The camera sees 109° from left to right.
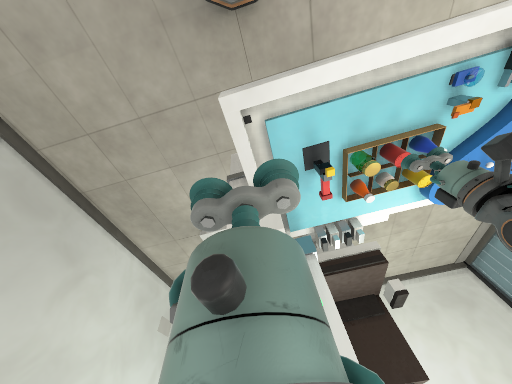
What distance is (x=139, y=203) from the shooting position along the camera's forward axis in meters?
1.871

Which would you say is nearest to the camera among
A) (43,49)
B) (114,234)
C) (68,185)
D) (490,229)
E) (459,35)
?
(459,35)

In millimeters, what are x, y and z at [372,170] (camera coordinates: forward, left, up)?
(641, -406, 75)

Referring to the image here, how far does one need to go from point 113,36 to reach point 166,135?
635 millimetres

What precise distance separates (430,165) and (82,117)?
1986 mm

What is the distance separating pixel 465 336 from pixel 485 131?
344.4 cm

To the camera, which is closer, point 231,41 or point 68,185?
point 231,41

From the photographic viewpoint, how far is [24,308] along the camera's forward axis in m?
1.221

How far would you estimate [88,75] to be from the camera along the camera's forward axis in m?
1.231

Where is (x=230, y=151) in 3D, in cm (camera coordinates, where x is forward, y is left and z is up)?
(162.7, 22.6, 35.8)

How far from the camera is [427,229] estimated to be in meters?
2.522

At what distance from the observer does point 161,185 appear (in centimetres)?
177.0

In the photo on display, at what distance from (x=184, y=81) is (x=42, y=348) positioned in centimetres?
207.9

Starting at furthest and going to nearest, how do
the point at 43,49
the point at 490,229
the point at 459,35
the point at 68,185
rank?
the point at 490,229 > the point at 68,185 > the point at 43,49 > the point at 459,35

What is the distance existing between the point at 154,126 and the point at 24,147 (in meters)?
1.000

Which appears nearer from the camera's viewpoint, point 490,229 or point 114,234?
point 114,234

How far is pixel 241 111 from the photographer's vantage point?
0.610 metres

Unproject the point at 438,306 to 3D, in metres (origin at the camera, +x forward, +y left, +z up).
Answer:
(2.780, -2.760, -1.732)

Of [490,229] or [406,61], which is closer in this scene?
[406,61]

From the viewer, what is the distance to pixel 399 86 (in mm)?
580

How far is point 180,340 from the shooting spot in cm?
4.6

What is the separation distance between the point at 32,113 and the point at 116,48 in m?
0.828

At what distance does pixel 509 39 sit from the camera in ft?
1.820
